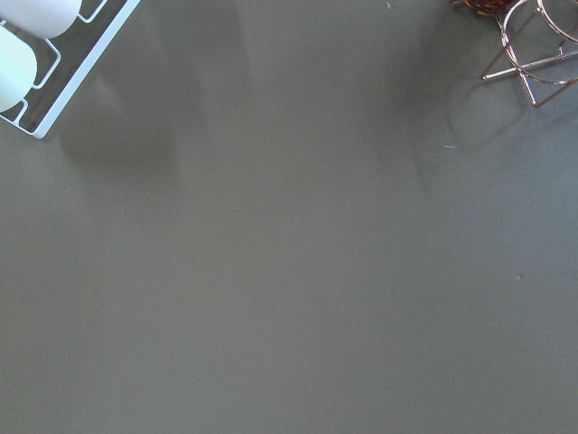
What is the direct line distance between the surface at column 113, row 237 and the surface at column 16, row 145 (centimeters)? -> 14 centimeters.
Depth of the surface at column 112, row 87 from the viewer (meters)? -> 0.44 meters.
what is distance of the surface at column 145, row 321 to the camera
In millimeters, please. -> 403 millimeters.
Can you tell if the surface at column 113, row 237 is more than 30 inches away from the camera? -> Nope.
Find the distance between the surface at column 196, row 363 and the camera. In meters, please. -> 0.40 meters.
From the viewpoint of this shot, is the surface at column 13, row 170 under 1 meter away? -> Yep.
